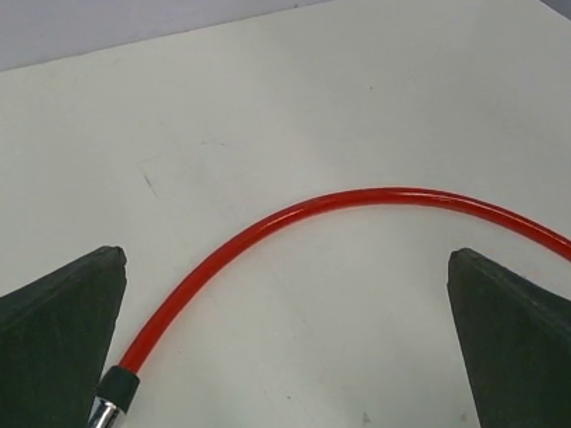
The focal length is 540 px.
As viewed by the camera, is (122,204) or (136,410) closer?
(136,410)

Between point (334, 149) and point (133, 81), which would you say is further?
point (133, 81)

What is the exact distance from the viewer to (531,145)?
51.2cm

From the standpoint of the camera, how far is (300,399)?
0.337m

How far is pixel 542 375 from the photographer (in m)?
0.094

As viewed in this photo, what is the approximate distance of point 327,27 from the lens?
2.000 ft

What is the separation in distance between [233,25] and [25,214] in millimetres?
310

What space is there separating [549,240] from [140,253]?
1.038 ft

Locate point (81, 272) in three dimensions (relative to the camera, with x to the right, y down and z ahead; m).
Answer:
(-0.046, 0.013, 0.123)

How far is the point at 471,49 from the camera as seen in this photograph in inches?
24.07

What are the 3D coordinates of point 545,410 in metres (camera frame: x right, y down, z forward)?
(0.045, 0.034, 0.094)

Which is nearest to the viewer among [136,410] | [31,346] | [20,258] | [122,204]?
[31,346]

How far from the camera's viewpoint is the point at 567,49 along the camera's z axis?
2.076 ft

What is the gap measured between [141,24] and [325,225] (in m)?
0.297

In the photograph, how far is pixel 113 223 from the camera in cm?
40.9

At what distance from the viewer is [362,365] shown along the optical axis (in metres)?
0.353

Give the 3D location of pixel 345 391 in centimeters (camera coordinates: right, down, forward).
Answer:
(3.8, 11.0, 34.2)

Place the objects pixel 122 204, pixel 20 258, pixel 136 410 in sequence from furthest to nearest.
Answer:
1. pixel 122 204
2. pixel 20 258
3. pixel 136 410

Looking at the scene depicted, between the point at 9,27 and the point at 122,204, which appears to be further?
the point at 9,27

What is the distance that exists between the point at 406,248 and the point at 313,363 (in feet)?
0.398

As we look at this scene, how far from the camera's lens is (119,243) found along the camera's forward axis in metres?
0.398

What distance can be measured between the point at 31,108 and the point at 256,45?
0.761 ft

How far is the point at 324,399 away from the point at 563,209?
27.4cm
